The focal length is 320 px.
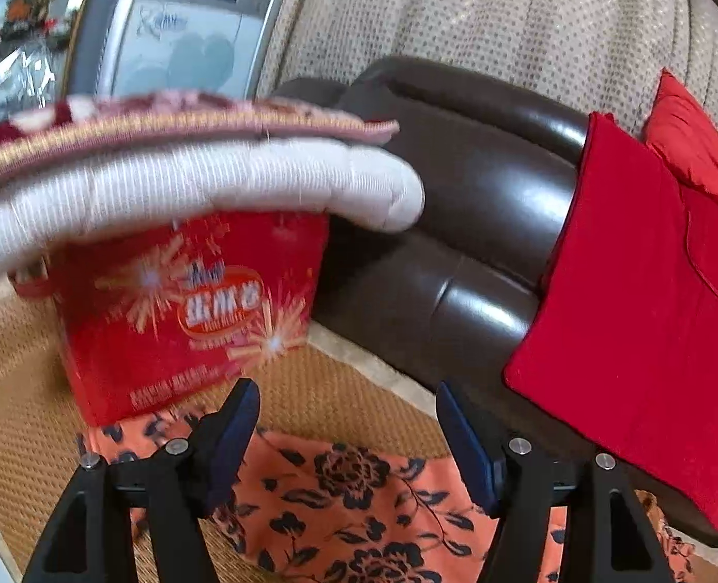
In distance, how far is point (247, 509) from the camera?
0.188 m

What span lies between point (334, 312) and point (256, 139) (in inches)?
11.63

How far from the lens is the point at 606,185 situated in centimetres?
32.7

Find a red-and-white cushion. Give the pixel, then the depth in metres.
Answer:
[166, 178], 0.135 metres

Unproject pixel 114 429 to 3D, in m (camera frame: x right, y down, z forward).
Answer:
(-0.206, 0.116, 0.191)

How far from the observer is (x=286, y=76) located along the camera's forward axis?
69.8cm

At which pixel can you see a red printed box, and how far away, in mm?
[182,318], 227 mm

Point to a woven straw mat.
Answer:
(27, 400)

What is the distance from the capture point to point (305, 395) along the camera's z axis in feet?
1.037

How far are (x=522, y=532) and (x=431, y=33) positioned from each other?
0.788 meters

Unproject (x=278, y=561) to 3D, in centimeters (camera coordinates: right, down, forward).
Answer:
(-5.4, 18.9, 15.8)

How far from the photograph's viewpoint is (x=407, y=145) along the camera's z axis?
0.443m

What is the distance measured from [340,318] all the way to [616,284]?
15.08 inches

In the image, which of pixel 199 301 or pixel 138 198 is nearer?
pixel 138 198

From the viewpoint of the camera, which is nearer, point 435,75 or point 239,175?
point 239,175

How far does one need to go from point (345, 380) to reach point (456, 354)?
5.90 inches

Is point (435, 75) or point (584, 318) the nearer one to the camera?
point (584, 318)

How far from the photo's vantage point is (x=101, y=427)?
185 mm

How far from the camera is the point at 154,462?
0.193 ft

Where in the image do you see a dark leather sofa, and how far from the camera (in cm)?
(471, 215), 40.0 cm

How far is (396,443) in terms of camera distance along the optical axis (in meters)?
0.291
